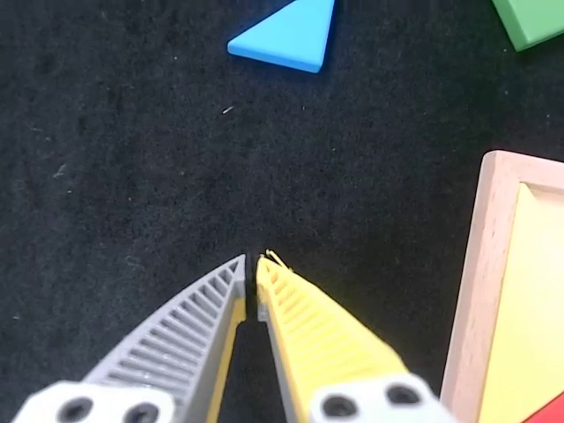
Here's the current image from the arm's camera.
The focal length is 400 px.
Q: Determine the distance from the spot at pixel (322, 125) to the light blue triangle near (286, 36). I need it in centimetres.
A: 3.3 centimetres.
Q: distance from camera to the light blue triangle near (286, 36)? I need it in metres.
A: 0.140 metres.
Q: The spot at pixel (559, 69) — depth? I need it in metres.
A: 0.152 metres.
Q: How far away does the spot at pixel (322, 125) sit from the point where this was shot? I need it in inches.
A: 5.7 inches.
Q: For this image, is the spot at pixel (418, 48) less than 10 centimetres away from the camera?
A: No.
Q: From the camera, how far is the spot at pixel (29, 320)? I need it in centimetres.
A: 13.6 centimetres.
